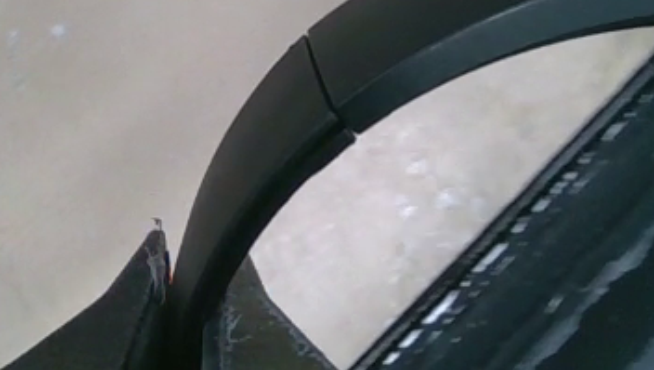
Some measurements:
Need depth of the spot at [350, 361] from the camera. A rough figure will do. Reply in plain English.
From the lens, the spot at [350, 361] is about 44 cm away.

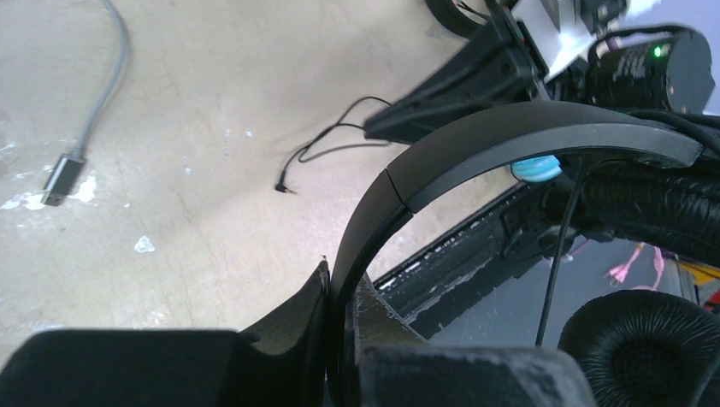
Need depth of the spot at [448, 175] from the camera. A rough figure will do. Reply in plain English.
From the lens, the spot at [448, 175] is about 8 cm away.

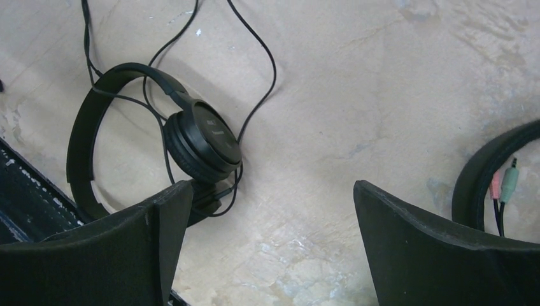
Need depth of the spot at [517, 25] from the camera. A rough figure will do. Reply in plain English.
From the lens, the spot at [517, 25] is about 22 cm away.

